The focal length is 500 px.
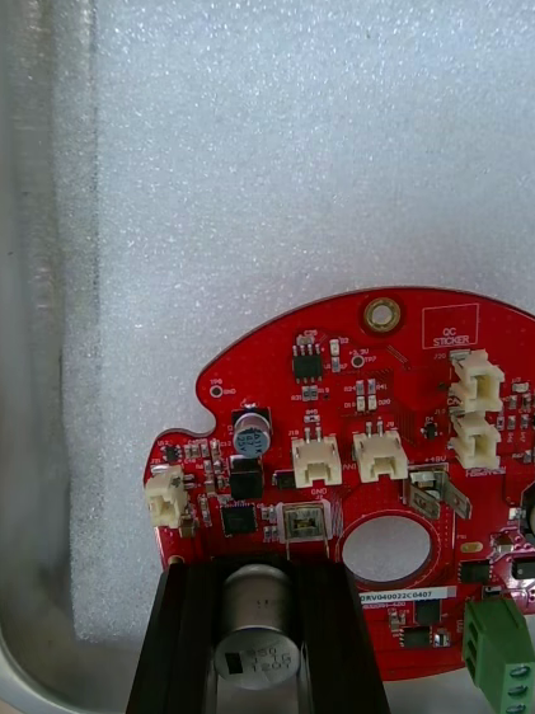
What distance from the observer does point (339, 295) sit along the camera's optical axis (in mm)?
96

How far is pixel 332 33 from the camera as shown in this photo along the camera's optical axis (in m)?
0.084

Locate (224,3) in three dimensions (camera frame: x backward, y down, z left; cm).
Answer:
(-8.2, -6.0, 0.7)

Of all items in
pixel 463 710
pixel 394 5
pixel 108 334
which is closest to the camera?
pixel 394 5

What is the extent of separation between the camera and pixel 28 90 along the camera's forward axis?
0.272ft

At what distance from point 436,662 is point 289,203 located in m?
0.110

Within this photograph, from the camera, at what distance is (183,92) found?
87 mm

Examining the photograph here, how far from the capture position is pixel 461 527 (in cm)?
10.5

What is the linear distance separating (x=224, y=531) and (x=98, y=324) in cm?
5.1

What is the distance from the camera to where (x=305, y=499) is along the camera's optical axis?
103 mm

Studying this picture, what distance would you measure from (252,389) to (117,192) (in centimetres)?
4.6

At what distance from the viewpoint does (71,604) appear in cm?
12.5

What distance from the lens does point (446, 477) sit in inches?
3.96

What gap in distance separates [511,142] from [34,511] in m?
0.123

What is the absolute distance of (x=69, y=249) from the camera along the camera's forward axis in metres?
0.096

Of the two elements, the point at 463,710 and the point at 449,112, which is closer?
the point at 449,112

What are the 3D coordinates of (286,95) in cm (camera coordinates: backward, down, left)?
(-8.7, -4.7, -0.3)

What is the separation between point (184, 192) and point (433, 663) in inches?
4.73

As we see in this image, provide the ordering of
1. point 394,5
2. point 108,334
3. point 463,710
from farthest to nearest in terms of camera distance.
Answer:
1. point 463,710
2. point 108,334
3. point 394,5

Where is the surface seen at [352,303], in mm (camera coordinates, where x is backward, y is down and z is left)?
(-96, -10, -16)

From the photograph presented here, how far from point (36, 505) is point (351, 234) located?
9.0 centimetres
